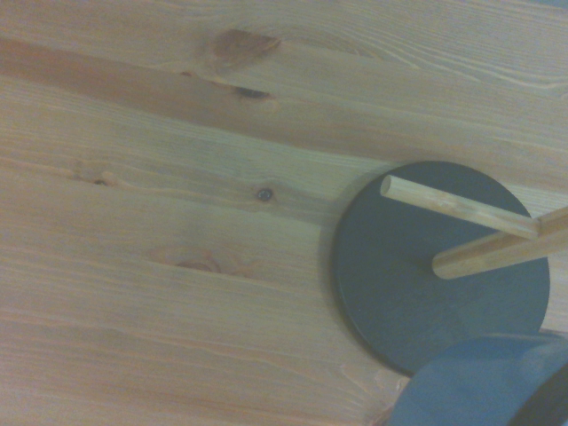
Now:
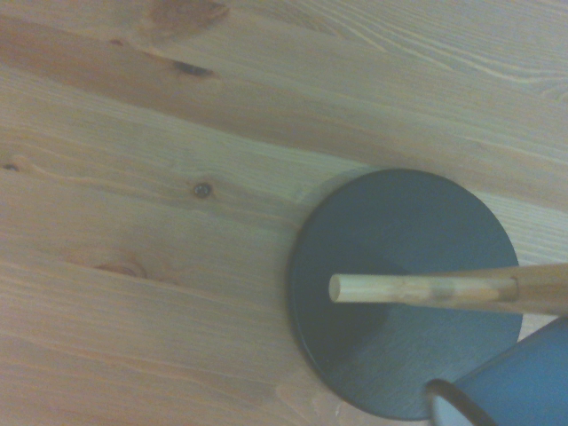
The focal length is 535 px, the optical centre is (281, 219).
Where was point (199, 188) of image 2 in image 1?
[262, 193]
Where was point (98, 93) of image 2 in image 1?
[173, 117]
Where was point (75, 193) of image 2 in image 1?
[157, 202]
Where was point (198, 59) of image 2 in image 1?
[255, 84]
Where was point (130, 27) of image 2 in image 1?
[197, 61]
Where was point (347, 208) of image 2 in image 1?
[395, 203]
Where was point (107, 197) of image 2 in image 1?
[184, 204]
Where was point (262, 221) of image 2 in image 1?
[318, 220]
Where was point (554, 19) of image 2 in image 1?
out of view
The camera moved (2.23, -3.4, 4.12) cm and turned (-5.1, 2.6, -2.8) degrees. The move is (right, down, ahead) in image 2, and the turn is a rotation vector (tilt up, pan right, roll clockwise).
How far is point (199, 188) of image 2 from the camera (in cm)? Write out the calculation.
Match in image 1: (262, 193)
Lens distortion: small
With the camera's turn undone = (262, 193) rotated by (5.1, -2.6, 2.8) degrees = (240, 143)
Parallax in y = 143 - 188 = -45 px
Pixels from centre = 143 - 219 = -76 px
Depth = (focal length × move down - pixels from centre × move ahead) / parallax = (535 × (-3.4) - (-76) × 4.12) / (-45) = (-1819 - (-313.12)) / (-45) = -1505.88 / (-45) = 33.5 cm
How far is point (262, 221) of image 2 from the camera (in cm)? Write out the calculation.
Match in image 1: (318, 220)
Lens distortion: small
With the camera's turn undone = (318, 220) rotated by (5.1, -2.6, 2.8) degrees = (295, 174)
Parallax in y = 174 - 221 = -47 px
Pixels from centre = 174 - 219 = -45 px
Depth = (focal length × move down - pixels from centre × move ahead) / parallax = (535 × (-3.4) - (-45) × 4.12) / (-47) = (-1819 - (-185.4)) / (-47) = -1633.6 / (-47) = 34.8 cm
